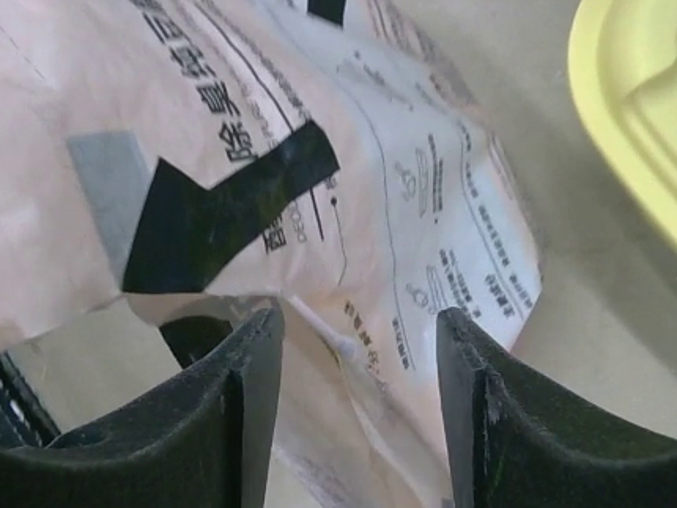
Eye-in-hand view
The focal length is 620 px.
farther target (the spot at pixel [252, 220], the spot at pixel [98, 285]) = The spot at pixel [252, 220].
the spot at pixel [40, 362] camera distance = 15.8 inches.
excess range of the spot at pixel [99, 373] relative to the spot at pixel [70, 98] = 9.7 inches.
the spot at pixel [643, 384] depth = 12.7 inches.
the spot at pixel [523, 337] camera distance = 13.2 inches.
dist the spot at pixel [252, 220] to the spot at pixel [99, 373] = 10.6 inches.
